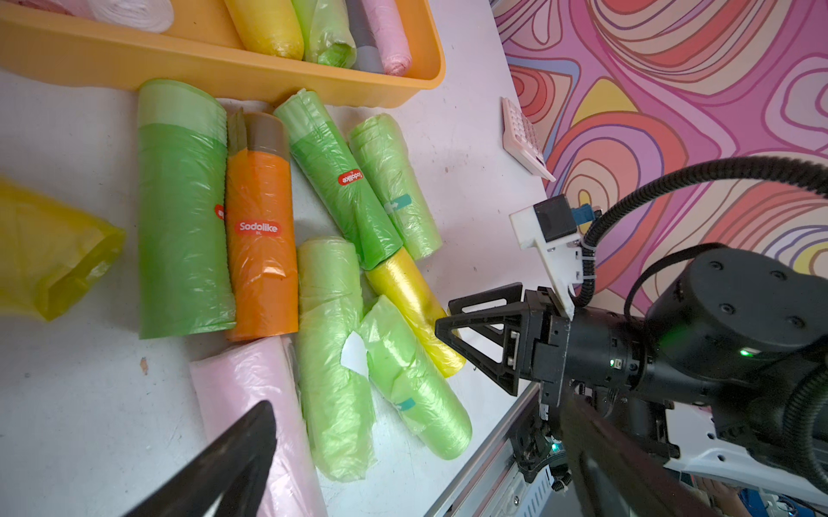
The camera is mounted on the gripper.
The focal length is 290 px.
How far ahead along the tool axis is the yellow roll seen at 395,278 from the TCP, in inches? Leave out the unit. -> 6.4
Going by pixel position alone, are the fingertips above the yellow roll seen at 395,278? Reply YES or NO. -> NO
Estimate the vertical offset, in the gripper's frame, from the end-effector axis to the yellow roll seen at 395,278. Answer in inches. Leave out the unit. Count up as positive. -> -2.0
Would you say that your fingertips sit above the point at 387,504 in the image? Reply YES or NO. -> YES
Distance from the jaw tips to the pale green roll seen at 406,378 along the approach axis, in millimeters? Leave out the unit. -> 110
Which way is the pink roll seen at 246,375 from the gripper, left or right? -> left
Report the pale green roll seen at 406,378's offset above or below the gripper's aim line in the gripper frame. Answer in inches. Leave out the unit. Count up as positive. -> -4.2
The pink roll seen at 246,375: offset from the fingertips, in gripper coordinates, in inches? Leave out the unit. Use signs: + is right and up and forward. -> [-3.9, -1.8, 2.2]
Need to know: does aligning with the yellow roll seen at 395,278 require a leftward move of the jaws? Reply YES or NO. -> YES
